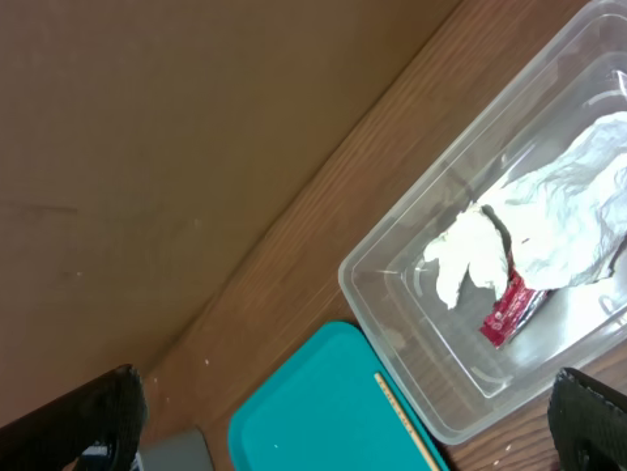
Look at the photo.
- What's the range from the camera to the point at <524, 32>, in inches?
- The point at <524, 32> lies at roughly 16.3 inches from the camera.
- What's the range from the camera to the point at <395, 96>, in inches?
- The point at <395, 96> lies at roughly 20.3 inches from the camera.
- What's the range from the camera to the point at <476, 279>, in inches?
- The point at <476, 279> lies at roughly 15.8 inches from the camera.
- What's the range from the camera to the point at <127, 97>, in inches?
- The point at <127, 97> lies at roughly 15.3 inches from the camera.
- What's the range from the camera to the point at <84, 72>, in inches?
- The point at <84, 72> lies at roughly 14.0 inches from the camera.
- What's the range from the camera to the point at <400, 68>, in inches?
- The point at <400, 68> lies at roughly 20.1 inches from the camera.
